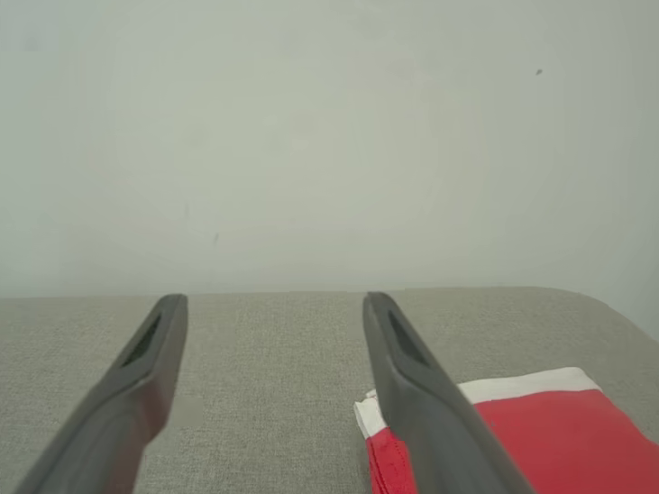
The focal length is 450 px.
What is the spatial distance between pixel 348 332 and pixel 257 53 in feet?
1.03

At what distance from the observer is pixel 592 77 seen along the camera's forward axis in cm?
52.1

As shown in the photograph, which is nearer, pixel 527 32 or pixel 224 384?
pixel 224 384

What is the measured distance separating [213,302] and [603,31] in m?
0.51

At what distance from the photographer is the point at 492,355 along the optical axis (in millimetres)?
371

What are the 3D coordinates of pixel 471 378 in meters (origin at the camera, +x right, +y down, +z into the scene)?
(0.106, 0.099, 0.340)

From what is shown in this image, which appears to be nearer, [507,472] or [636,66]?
[507,472]

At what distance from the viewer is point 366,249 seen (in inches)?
23.28

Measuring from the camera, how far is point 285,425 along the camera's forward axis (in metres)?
0.28

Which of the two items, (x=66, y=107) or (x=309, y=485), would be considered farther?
(x=66, y=107)

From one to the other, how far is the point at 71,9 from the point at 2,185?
23.4 centimetres

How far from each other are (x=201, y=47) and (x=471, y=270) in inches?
17.30

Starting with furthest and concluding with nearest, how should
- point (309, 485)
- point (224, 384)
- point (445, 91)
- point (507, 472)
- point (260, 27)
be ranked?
point (445, 91) → point (260, 27) → point (224, 384) → point (309, 485) → point (507, 472)

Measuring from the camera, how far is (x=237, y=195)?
54.5 cm

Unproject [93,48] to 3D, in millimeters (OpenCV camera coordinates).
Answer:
(-257, -218, 462)

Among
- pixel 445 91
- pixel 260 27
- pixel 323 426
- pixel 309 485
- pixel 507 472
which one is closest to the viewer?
pixel 507 472

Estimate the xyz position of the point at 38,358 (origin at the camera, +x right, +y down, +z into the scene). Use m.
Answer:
(-0.231, 0.088, 0.327)

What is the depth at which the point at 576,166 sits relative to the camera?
56.5 centimetres

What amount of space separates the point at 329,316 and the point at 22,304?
0.996 feet

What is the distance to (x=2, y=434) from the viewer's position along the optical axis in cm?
25.7

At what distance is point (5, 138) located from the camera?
0.49 metres

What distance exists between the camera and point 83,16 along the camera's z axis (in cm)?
44.9

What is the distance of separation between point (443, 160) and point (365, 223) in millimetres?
119
